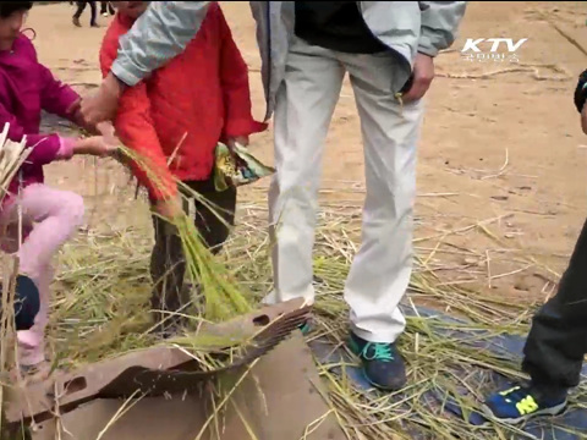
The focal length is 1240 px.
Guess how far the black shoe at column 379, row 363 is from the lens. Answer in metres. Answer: 3.454 m
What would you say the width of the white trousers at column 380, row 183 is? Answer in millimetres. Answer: 380 mm
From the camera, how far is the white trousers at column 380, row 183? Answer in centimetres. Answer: 324.6 cm
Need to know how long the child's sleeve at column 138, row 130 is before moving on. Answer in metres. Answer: 0.411 m
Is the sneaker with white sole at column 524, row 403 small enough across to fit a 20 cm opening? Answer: yes
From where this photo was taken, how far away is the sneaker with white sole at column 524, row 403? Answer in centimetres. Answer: 334.0 cm
